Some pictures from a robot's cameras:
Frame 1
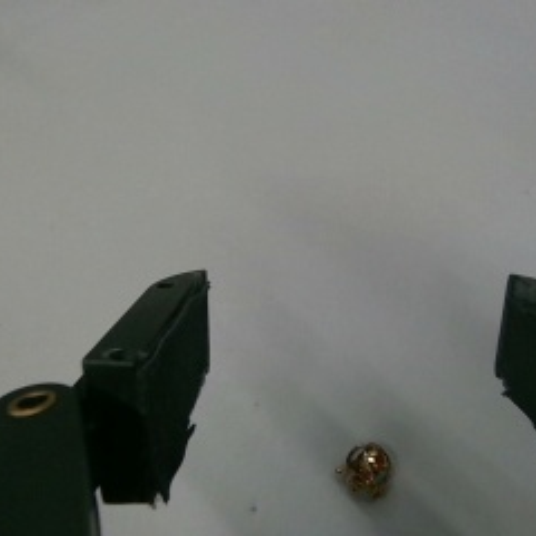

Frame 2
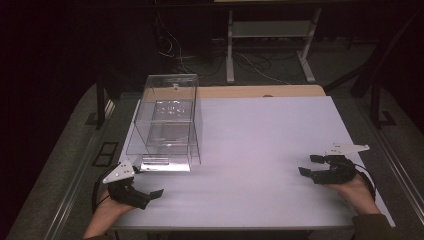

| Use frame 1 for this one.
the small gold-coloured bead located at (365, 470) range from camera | 12.0 centimetres. |
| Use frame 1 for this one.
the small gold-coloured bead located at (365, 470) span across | 1.3 centimetres. |
